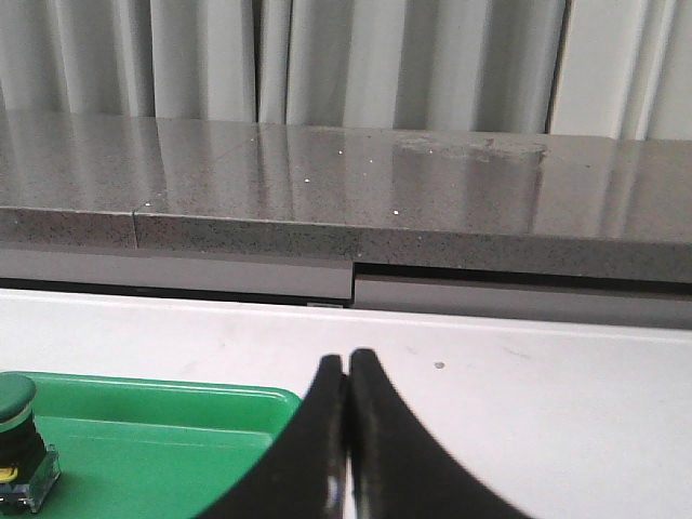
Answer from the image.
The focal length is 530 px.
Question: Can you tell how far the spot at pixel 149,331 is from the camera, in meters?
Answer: 0.518

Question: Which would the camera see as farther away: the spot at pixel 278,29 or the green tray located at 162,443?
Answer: spot at pixel 278,29

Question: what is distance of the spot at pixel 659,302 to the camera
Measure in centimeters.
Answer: 53.7

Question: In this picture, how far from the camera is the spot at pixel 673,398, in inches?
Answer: 17.4

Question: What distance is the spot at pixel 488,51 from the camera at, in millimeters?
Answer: 1040

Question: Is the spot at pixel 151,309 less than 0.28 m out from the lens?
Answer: Nope.

